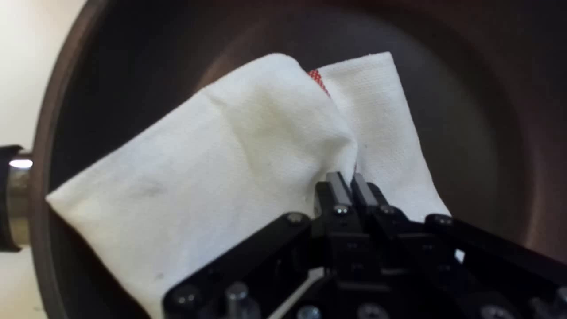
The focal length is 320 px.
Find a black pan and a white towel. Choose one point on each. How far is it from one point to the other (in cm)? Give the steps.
Black pan: at (477, 50), depth ≈ 20.8 cm
White towel: at (223, 167), depth ≈ 16.6 cm
Difference in the image plane ≈ 17.1 cm
Depth difference = 20.8 - 16.6 = 4.2 cm
Total distance = √(difference in the image plane² + depth difference²) = √(17.1² + 4.2²) = 17.6 cm
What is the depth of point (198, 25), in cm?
17.1
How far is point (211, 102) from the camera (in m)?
0.17
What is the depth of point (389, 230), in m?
0.12
